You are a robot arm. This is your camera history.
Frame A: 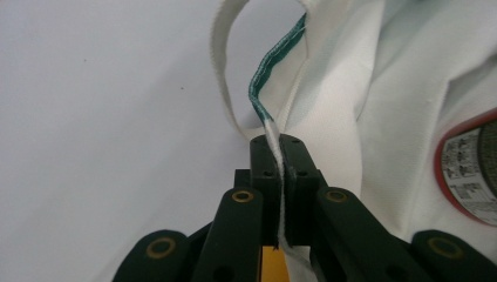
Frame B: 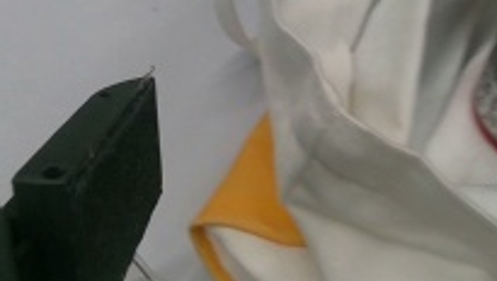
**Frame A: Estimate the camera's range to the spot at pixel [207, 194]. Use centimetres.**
about 16.6 centimeters

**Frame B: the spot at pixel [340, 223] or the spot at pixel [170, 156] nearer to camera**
the spot at pixel [340, 223]

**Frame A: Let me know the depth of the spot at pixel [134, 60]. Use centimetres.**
about 19.8 centimeters

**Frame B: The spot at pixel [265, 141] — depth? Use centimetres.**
about 22.0 centimeters

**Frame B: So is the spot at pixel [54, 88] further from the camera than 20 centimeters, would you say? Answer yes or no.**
yes

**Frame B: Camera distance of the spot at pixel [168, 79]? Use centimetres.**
about 26.8 centimeters

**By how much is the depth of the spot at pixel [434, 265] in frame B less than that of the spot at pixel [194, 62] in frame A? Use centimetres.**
3.4 centimeters

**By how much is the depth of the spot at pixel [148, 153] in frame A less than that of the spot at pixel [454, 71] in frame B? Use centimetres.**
6.6 centimeters

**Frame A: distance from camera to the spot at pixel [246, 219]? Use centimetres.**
about 6.3 centimeters

